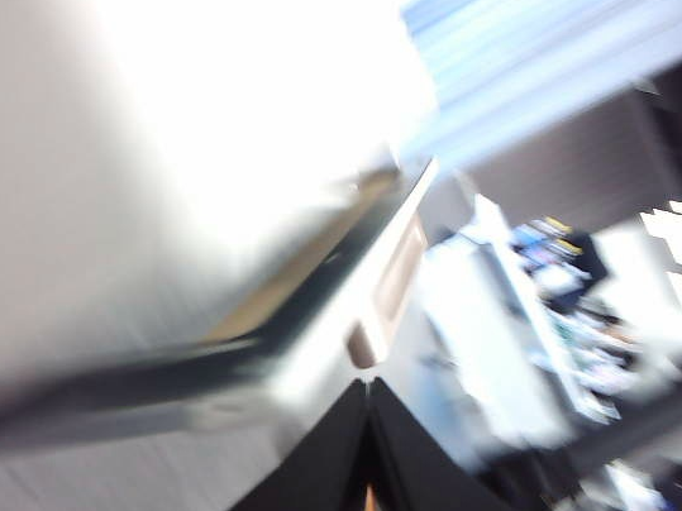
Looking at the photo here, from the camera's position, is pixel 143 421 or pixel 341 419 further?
pixel 143 421

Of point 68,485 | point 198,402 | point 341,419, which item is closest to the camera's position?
point 341,419

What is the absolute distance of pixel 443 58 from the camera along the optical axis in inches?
49.03

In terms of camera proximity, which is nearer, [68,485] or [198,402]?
[198,402]

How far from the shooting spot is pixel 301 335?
0.643ft

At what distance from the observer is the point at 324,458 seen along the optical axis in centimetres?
8.8

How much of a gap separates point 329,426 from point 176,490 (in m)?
0.270

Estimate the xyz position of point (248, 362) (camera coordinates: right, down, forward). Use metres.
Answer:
(-0.028, 0.033, 0.177)

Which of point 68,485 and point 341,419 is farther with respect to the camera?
point 68,485

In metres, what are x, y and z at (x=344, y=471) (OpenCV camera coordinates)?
(0.001, 0.034, 0.091)

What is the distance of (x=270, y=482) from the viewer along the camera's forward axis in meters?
0.083

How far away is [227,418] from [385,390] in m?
0.073

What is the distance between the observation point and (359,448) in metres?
0.102

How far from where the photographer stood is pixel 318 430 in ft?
0.321

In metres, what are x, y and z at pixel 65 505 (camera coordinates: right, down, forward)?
(-0.127, 0.116, 0.273)

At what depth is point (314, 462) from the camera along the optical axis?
87 millimetres

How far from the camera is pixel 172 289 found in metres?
0.398

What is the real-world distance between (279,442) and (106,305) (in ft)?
0.545

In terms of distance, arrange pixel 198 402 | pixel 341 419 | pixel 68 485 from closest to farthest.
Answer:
1. pixel 341 419
2. pixel 198 402
3. pixel 68 485

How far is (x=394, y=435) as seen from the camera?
0.093 m

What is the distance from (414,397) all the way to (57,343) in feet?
1.634

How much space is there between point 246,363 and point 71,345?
0.177 metres

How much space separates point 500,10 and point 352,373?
0.946m
